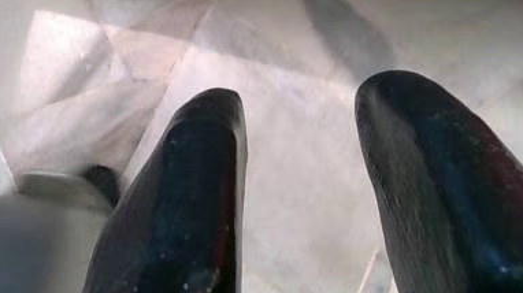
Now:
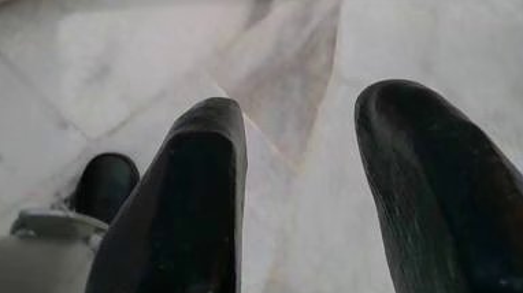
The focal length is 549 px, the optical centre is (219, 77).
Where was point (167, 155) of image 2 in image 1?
on the gripper
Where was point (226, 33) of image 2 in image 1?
[27, 100]
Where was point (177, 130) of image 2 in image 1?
on the gripper
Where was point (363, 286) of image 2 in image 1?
out of view
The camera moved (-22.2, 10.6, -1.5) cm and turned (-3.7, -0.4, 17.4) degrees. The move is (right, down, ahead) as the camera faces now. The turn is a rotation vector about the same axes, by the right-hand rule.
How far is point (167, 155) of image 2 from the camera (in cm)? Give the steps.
In image 1: it moves with the camera, so can't triangulate
Depth by eye ~ 7.5 cm
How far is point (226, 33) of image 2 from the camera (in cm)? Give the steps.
In image 1: (27, 100)
Lens distortion: small
Without the rotation = (27, 100) rotated by (3.7, 0.4, -17.4) degrees = (42, 120)
Parallax in x = 42 - 226 = -184 px
Pixels from centre = 42 - 219 = -177 px
Depth = (focal length * move right - pixels from centre * move ahead) / parallax = (549 * (-22.2) - (-177) * (-1.5)) / (-184) = (-12187.8 - 265.5) / (-184) = -12453.3 / (-184) = 67.7 cm
